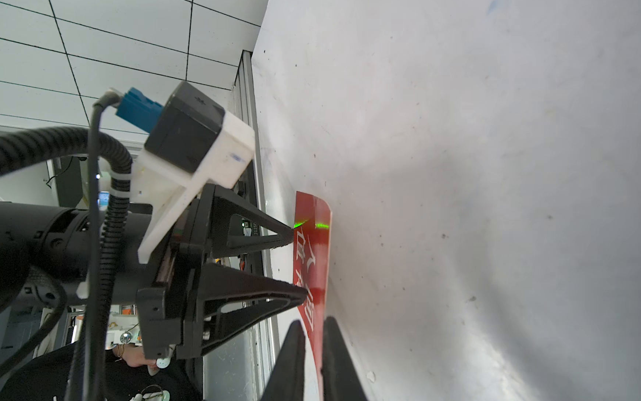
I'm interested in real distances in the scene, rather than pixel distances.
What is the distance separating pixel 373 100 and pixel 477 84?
0.06 metres

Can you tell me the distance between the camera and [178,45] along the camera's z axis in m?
0.40

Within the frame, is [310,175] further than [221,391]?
No

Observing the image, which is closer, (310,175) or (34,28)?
(310,175)

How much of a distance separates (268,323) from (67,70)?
0.51 meters

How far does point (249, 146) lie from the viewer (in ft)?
0.41

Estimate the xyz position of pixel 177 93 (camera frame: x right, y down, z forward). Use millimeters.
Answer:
(-67, -47, 112)

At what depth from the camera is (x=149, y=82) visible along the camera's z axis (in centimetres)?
44.3

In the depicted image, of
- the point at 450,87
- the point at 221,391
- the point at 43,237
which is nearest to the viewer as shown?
the point at 450,87

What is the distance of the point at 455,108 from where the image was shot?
106 mm

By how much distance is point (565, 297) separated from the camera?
3.03 inches

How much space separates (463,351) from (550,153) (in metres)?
0.07

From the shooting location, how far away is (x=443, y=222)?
0.359 feet

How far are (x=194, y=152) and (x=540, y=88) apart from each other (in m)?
0.14

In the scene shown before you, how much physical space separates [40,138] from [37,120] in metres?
0.61

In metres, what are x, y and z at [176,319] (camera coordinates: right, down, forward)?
(-0.081, 0.062, 0.137)

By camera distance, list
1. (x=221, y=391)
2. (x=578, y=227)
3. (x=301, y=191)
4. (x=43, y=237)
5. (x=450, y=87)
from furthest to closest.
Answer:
1. (x=221, y=391)
2. (x=301, y=191)
3. (x=43, y=237)
4. (x=450, y=87)
5. (x=578, y=227)

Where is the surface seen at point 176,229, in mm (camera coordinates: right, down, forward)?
(-94, 17, 158)

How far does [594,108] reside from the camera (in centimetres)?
7.2

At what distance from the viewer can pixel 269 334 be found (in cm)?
27.8

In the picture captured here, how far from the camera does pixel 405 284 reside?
0.12 metres

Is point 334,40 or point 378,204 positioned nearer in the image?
point 378,204

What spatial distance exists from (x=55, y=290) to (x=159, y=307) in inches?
2.49
